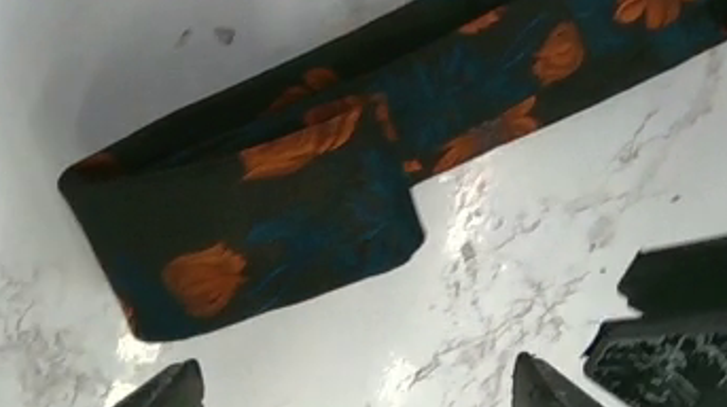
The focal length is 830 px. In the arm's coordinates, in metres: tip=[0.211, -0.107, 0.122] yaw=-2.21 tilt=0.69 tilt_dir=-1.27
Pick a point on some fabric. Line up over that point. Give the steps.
Fabric: pixel (257, 200)
Going straight down, the gripper lands at: (245, 275)
Error right in the image: about 0.003 m
Error up in the image: about 0.019 m
Image right, in the arm's axes = (cos(yaw), sin(yaw)) = (cos(-2.21), sin(-2.21)) = (-0.597, -0.803)
Image up, in the arm's axes = (-sin(yaw), cos(yaw)) = (0.803, -0.597)
Move = error right * image right + error up * image up = 0.003 * (-0.597, -0.803) + 0.019 * (0.803, -0.597) = (0.013, -0.014) m
New position = tip + move = (0.211, -0.107) + (0.013, -0.014) = (0.224, -0.121) m
Distance to move = sqrt(0.013^2 + (-0.014)^2) = 0.019 m
Lined up to begin with (within 0.02 m)? 0.019 < 0.02, so yes
